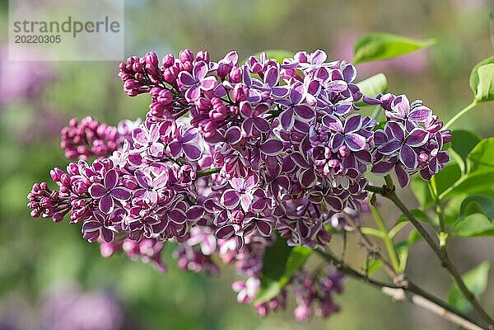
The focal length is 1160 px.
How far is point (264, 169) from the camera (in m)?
0.455
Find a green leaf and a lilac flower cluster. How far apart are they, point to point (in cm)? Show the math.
Green leaf: at (385, 46), depth ≈ 58.5 cm
Lilac flower cluster: at (235, 162), depth ≈ 45.1 cm
Gap in the image plane ≈ 9.5 cm
Depth gap = 58.5 − 45.1 = 13.4 cm
Distance = √(gap in the image plane² + depth gap²) = √(9.5² + 13.4²) = 16.4 cm
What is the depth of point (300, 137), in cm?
44.8
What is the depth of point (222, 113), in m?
0.440
